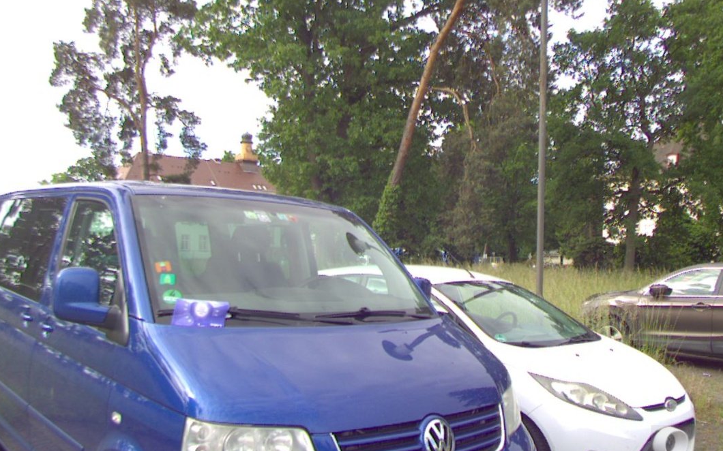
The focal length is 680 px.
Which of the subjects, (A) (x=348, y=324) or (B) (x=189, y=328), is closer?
(B) (x=189, y=328)

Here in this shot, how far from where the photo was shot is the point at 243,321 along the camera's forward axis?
2.75 metres

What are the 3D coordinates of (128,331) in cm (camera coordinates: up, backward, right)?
(-42, -280, -96)

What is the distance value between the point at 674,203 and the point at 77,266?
159ft

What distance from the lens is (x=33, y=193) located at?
14.4ft

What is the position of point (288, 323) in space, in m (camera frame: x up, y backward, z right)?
(-0.39, -2.79, -0.30)

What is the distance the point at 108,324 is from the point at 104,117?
47108 mm

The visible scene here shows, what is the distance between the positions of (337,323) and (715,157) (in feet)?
136

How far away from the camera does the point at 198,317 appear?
2.78 metres

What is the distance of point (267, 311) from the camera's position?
9.64 feet

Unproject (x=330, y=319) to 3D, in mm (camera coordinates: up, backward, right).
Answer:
(-407, -2996, -138)

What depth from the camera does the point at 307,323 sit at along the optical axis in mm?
2964

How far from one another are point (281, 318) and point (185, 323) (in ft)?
1.38

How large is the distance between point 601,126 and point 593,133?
1.66 m

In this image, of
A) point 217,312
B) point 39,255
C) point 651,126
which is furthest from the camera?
point 651,126

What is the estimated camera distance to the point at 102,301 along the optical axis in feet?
9.55

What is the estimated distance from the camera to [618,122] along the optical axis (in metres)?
44.4

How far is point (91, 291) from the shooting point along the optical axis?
2.85 m

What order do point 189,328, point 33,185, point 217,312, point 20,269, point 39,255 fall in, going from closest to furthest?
point 189,328 → point 217,312 → point 39,255 → point 20,269 → point 33,185

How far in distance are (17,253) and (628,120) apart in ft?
119

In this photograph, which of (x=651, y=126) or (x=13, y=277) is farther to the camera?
(x=651, y=126)

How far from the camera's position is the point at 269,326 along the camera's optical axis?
272 cm

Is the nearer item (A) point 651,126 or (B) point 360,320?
(B) point 360,320
